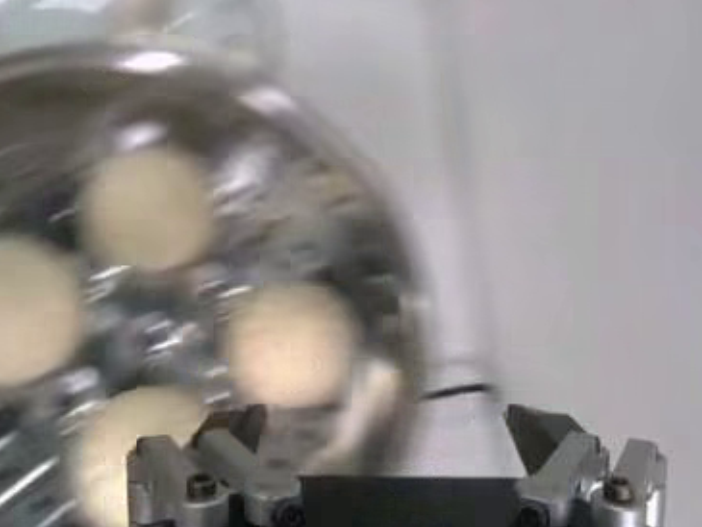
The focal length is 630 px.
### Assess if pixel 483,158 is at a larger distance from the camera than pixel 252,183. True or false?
True.

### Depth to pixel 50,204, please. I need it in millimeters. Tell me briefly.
The image puts pixel 50,204 at a depth of 379 millimeters.

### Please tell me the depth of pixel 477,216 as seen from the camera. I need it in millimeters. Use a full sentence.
Relative to the camera, pixel 477,216 sits at a depth of 677 millimeters.

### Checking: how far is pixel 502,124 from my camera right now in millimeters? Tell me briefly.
Measured from the camera, pixel 502,124 is 650 millimeters away.

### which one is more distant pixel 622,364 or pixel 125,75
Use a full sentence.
Of pixel 622,364 and pixel 125,75, the one sitting further away is pixel 622,364.

